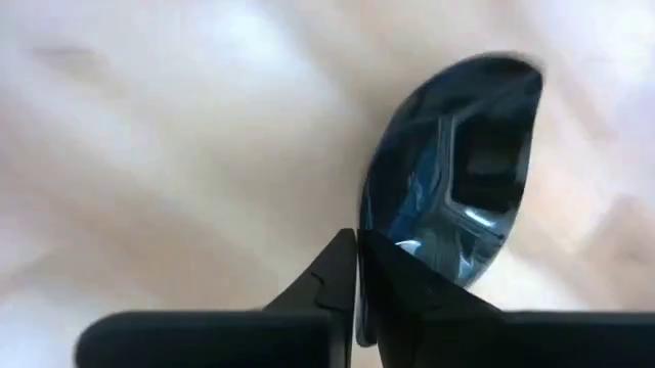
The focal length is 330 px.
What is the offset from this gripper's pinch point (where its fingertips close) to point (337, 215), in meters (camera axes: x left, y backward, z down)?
(0.007, -0.020, -0.007)

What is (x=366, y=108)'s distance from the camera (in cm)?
12.5

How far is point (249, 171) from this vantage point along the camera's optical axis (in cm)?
11.9

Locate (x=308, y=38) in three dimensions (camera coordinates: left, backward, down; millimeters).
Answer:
(7, -116, -52)

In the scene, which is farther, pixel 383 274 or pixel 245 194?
pixel 245 194

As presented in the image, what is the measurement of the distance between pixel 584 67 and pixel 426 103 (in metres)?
0.084

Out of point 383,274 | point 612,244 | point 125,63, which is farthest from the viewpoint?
point 612,244

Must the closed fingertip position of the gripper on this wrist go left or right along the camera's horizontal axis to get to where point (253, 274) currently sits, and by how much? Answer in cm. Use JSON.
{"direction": "left", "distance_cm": 3.9}

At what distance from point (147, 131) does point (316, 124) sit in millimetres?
57

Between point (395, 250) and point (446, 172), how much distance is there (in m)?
0.049

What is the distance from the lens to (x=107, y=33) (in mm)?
102

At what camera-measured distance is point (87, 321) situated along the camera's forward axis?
0.374 feet

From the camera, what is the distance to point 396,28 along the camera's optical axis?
0.403 ft

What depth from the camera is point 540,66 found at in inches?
5.49

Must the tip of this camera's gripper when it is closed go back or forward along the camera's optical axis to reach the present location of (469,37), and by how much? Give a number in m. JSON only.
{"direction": "forward", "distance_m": 0.021}

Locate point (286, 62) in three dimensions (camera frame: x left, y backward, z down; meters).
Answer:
(0.015, -0.116, -0.043)

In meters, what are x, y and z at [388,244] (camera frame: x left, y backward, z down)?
(-0.017, -0.092, 0.016)

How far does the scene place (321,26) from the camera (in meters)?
0.117

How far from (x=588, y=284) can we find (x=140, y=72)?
8.57 inches

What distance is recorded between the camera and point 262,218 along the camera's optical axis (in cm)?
12.3

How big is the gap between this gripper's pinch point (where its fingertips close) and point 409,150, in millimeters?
38

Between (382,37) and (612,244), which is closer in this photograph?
(382,37)

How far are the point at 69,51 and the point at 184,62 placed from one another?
33mm

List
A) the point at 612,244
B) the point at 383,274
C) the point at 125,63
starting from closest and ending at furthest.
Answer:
the point at 383,274 → the point at 125,63 → the point at 612,244

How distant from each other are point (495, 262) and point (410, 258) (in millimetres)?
88

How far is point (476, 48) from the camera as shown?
131 millimetres
